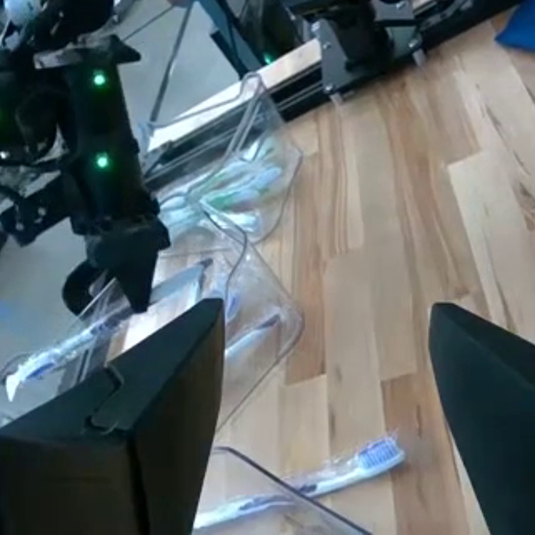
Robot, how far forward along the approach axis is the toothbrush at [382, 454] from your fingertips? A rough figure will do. 19 centimeters
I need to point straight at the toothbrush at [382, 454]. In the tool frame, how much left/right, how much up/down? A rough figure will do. right by 5 centimeters, then down by 20 centimeters
